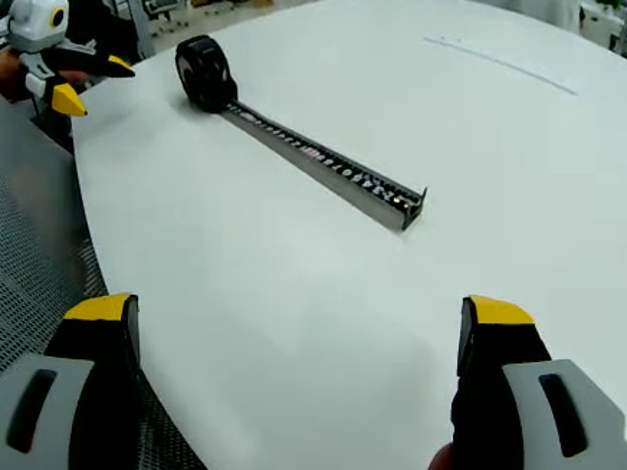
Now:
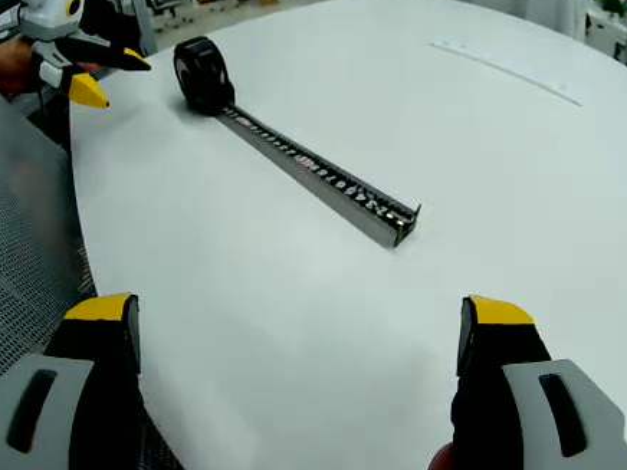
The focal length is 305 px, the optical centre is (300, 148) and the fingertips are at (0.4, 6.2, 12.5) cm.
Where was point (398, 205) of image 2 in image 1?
[404, 189]
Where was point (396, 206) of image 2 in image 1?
[402, 190]
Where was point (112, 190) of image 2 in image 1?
[114, 188]
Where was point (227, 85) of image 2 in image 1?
[230, 82]
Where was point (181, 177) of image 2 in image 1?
[187, 171]
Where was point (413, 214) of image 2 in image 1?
[419, 198]
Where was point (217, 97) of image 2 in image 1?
[220, 93]
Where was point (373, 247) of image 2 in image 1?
[380, 232]
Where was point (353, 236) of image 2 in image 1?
[359, 222]
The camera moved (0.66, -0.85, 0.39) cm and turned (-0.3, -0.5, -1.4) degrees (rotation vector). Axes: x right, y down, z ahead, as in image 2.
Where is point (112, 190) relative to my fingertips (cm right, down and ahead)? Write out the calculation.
In image 1: (114, 188)
Lens distortion: too large to triangulate
Depth by eye ~ 25.4 cm
Right of the camera ~ -18.2 cm
Down from the camera ~ 4.1 cm
From the fingertips = (right, down, depth) - fingertips = (-18.2, 4.1, 25.4) - (0.4, 6.2, 12.5) = (-18.6, -2.1, 12.9) cm
Between the fingers? no
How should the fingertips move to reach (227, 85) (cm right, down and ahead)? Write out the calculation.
In image 1: (230, 82)
Lens distortion: small
Without the rotation = (230, 82) rotated by (0.3, 0.5, 1.4) degrees = (234, 79)
Shift in x = 234 - 227 = 7 px, too small to triangulate
Depth by eye ~ 34.0 cm
Right of the camera ~ -8.3 cm
Down from the camera ~ -7.2 cm
From the fingertips = (right, down, depth) - fingertips = (-8.3, -7.2, 34.0) - (0.4, 6.2, 12.5) = (-8.7, -13.4, 21.5) cm
Between the fingers? no
